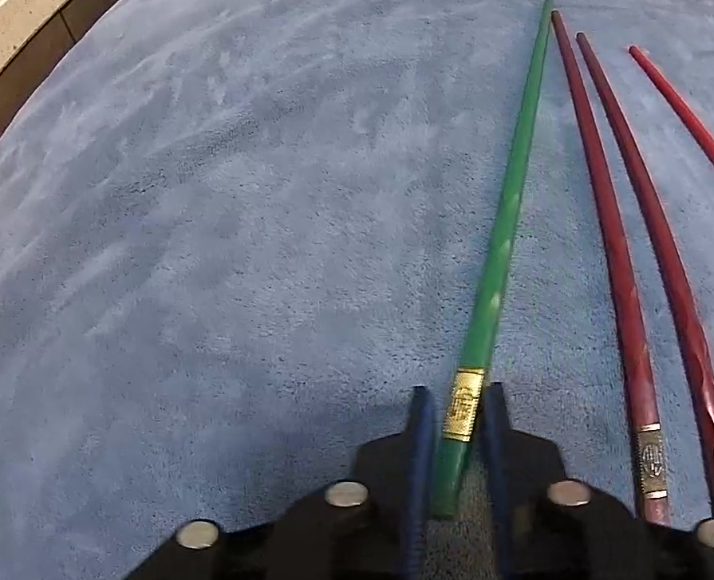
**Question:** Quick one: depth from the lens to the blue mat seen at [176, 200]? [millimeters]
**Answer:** I'd say 175 millimetres.

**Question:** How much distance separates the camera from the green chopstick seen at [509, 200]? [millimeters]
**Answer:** The green chopstick seen at [509, 200] sits about 151 millimetres away.

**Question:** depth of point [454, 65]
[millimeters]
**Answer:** That's 190 millimetres.

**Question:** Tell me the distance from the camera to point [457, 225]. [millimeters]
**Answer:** I'd say 151 millimetres.

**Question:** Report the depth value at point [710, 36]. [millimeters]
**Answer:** Maybe 188 millimetres.

